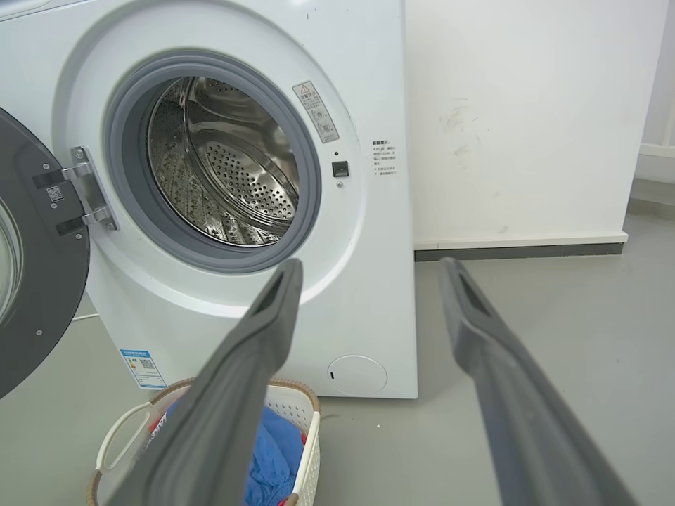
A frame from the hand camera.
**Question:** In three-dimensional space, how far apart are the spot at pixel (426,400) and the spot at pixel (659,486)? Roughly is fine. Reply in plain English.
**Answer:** I get 39 cm.

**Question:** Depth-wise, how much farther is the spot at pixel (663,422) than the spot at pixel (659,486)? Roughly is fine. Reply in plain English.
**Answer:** It's 8 cm deeper.

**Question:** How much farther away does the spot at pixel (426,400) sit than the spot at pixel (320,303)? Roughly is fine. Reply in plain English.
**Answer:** I'd say 11 cm.

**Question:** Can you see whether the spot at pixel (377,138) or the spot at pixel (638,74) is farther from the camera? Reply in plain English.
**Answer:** That's the spot at pixel (638,74).

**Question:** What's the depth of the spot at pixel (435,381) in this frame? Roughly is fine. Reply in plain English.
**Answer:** Close to 74 cm.

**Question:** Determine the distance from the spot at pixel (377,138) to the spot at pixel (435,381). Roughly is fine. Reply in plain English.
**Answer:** Approximately 54 cm.

